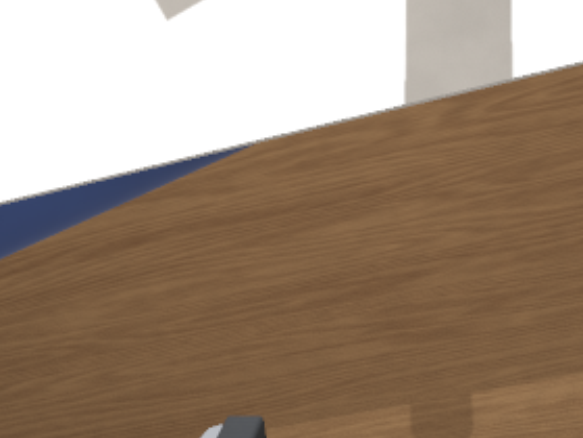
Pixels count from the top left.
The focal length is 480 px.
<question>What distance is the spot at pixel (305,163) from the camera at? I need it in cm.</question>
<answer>~106.2 cm</answer>
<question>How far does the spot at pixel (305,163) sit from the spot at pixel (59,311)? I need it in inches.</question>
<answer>~28.3 in</answer>
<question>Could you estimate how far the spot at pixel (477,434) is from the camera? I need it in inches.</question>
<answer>~45.1 in</answer>
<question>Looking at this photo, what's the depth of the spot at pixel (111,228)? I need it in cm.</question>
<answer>~122.2 cm</answer>
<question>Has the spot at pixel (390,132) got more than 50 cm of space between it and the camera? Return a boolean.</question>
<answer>True</answer>
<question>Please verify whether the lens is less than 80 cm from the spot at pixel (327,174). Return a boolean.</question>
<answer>False</answer>
